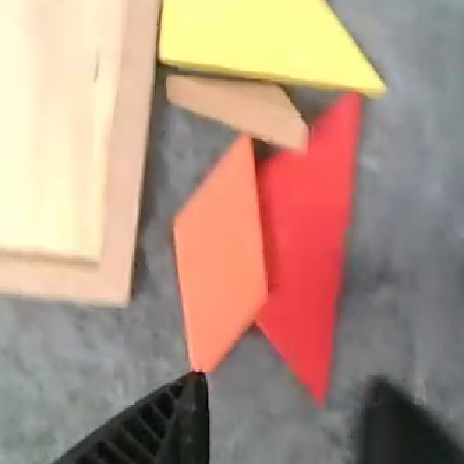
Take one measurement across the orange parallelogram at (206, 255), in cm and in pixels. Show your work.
Actual size ~ 2.7 cm
Opposite edges: (174, 259), (263, 249)
Size in the image = sqrt((263 - 174)**2 + (259 - 249)**2) = 90 px
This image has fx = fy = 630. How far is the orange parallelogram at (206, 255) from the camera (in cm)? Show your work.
Distance from the camera = focal length * actual size / size in the image = 630 * 2.7 / 90 = 18.9 cm
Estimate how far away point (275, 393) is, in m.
0.20
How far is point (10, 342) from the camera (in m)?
0.19
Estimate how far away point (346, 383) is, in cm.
20.8
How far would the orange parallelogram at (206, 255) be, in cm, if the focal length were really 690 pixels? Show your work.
Distance from the camera = focal length * actual size / size in the image = 690 * 2.7 / 90 = 20.7 cm
